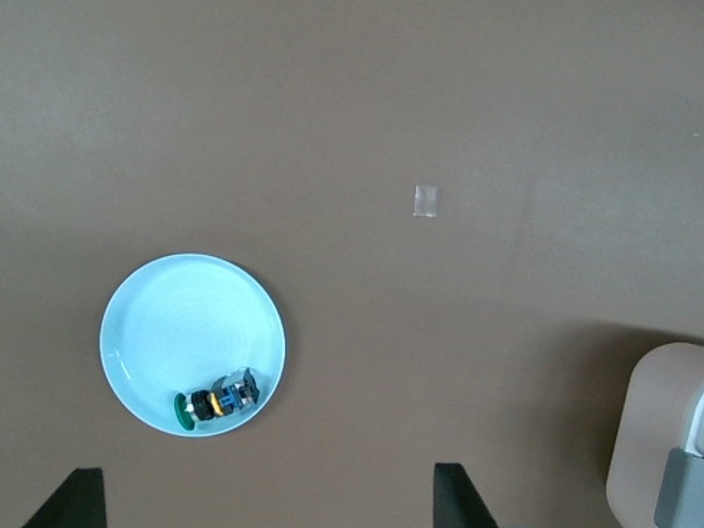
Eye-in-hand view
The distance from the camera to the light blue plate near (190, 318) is 561 mm.
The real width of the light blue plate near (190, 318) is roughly 184 mm.
